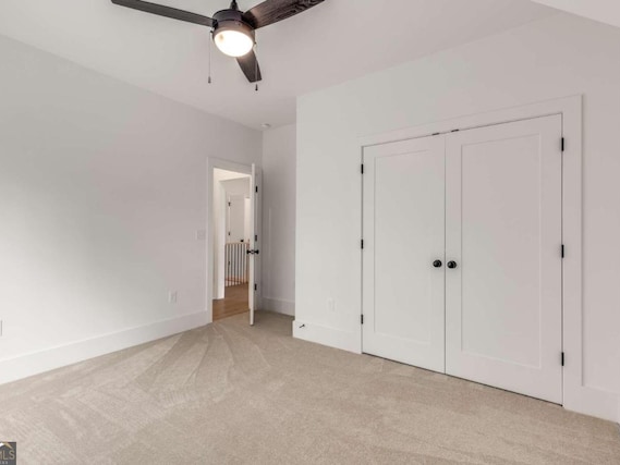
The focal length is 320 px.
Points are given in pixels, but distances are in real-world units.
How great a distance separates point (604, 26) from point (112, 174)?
164 inches

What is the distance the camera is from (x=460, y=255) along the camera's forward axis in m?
2.72

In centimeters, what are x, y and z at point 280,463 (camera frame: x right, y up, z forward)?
(-16, -123, 168)

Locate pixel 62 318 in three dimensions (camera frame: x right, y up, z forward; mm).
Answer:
(-2285, -794, 2812)

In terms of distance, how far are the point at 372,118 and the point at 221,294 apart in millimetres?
4108

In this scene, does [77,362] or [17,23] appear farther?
[77,362]

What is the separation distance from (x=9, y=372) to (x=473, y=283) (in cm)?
387

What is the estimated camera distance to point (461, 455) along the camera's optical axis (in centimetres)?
180

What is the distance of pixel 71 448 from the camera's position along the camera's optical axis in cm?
173

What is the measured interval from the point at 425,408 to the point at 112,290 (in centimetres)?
307

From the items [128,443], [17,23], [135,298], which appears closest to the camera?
[128,443]

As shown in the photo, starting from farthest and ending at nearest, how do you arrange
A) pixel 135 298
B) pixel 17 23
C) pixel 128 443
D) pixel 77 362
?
pixel 135 298
pixel 77 362
pixel 17 23
pixel 128 443

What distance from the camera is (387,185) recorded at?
3100 millimetres

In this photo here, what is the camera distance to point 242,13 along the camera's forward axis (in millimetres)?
1836

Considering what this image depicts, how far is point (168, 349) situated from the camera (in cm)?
323

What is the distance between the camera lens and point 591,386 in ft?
7.30

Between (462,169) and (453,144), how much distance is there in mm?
232

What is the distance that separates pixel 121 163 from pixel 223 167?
1.38m

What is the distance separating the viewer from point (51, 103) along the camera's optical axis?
9.00ft

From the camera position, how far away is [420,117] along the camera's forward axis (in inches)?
115

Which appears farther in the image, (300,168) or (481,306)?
(300,168)

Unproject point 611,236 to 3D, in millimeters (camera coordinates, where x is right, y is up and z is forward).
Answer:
(1972, -28, 2167)

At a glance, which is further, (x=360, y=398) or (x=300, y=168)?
(x=300, y=168)
